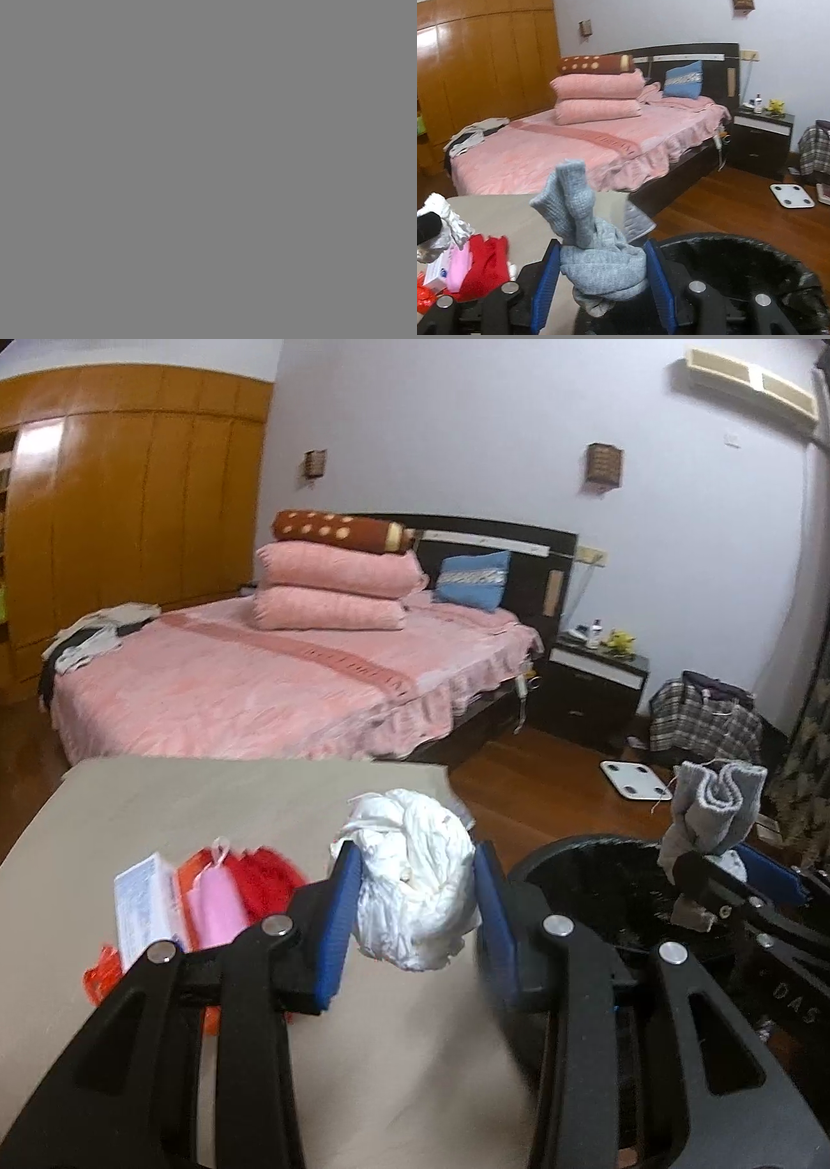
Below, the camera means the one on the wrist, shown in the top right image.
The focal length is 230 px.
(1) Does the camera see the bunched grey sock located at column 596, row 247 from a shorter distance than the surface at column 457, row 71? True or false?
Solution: True.
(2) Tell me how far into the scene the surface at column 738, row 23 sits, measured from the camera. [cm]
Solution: 153.9 centimetres.
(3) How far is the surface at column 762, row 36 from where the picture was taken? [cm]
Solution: Maybe 144.5 centimetres.
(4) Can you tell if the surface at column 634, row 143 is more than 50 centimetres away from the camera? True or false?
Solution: True.
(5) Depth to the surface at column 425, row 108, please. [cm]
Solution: 208.2 centimetres from the camera.
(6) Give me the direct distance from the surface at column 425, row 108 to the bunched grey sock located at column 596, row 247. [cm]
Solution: Straight line: 333.3 centimetres.
